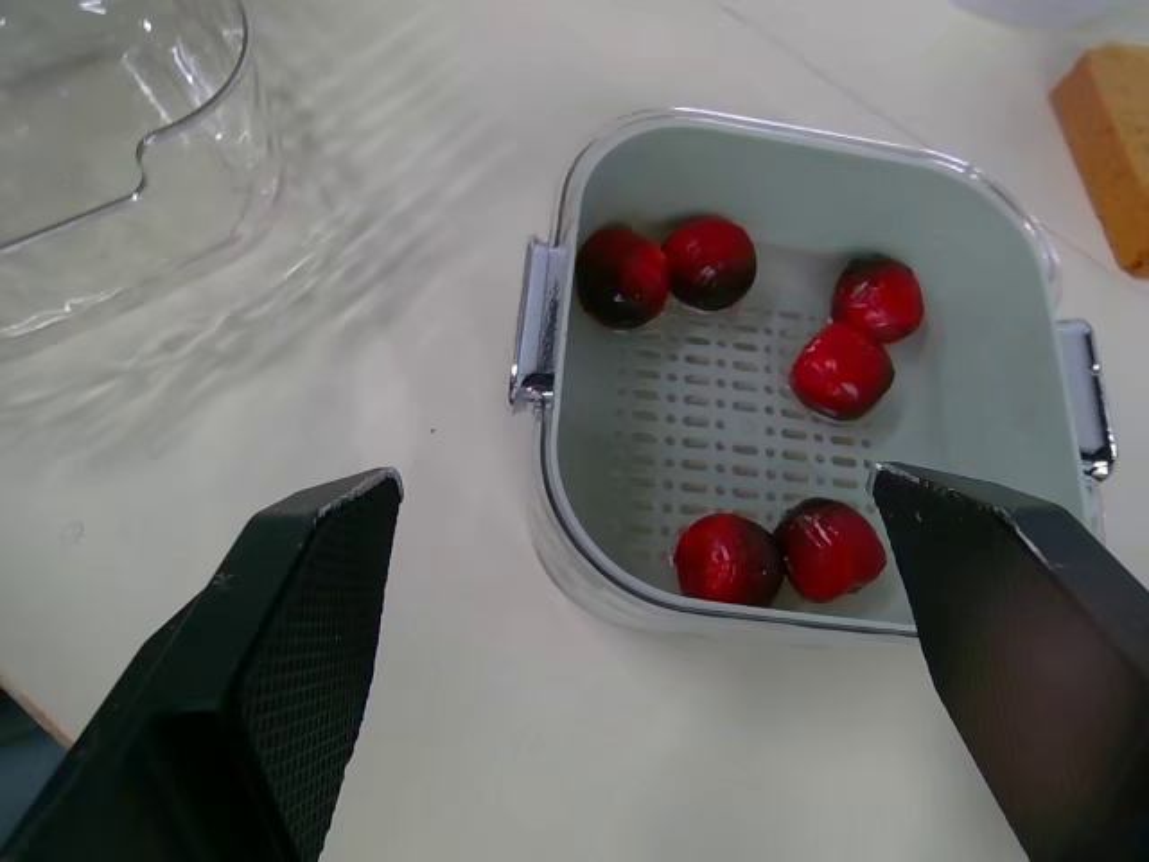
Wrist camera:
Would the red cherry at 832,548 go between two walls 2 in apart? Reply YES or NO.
YES
